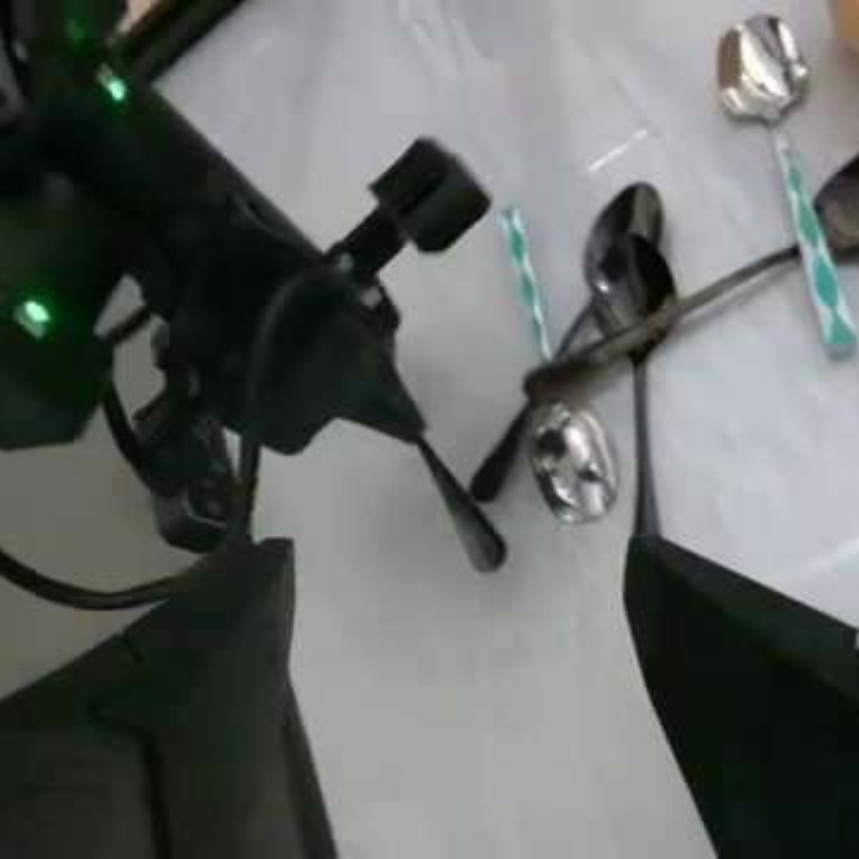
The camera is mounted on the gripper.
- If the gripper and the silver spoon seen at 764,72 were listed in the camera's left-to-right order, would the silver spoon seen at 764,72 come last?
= yes
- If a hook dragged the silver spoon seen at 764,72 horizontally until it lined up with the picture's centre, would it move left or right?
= left
